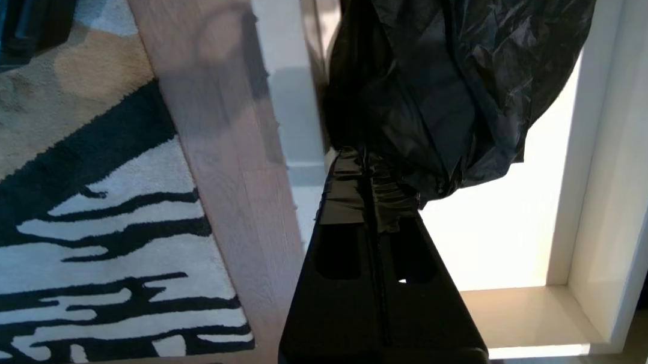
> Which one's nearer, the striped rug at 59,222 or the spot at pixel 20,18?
The spot at pixel 20,18.
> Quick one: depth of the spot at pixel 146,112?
About 60.3 centimetres.
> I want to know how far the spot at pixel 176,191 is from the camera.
About 66.7 centimetres.
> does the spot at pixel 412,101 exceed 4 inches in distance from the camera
Yes.
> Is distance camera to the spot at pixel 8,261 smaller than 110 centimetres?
Yes.
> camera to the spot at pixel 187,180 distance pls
About 65.8 centimetres.
